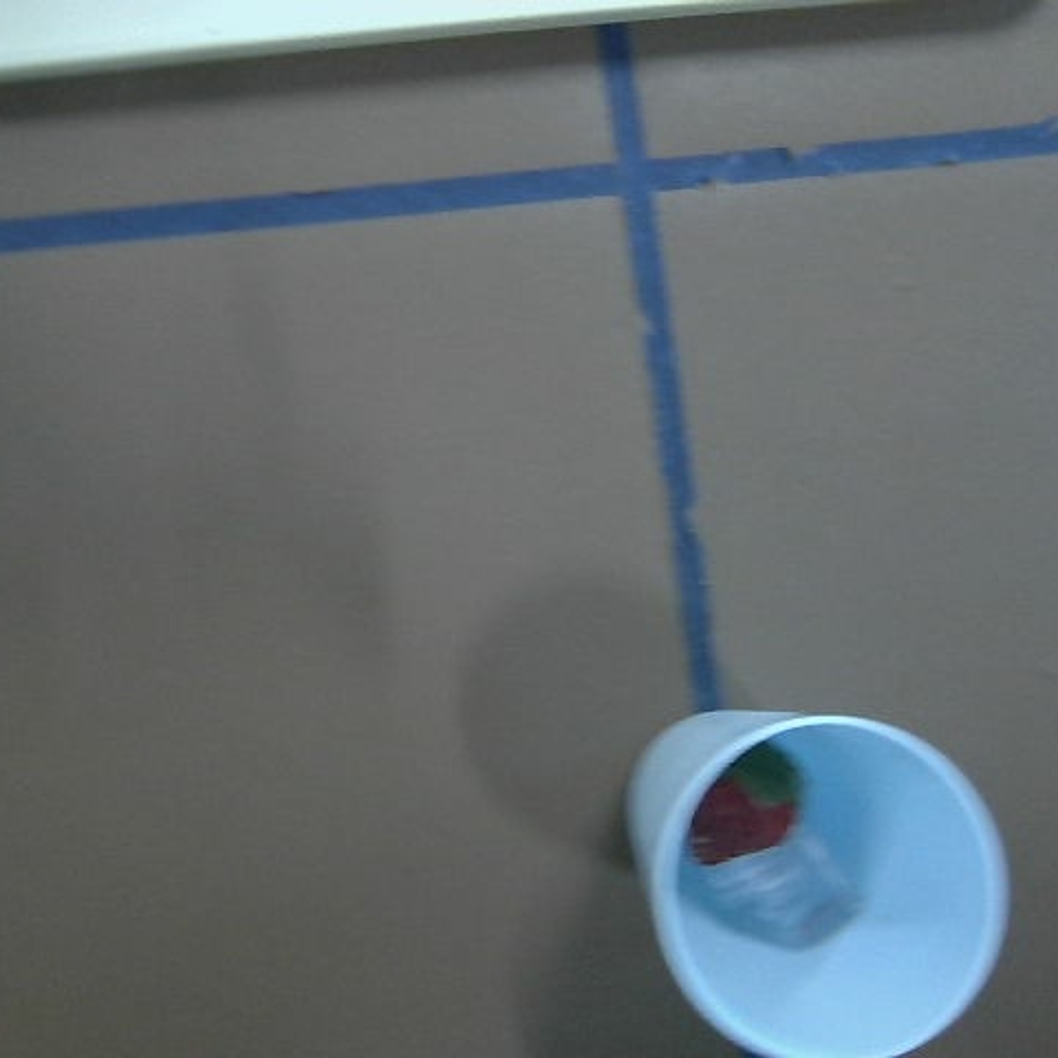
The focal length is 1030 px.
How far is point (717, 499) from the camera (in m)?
0.31
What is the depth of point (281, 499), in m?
0.30
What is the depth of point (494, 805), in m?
0.30
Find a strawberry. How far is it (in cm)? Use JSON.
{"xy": [748, 814], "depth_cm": 29.7}
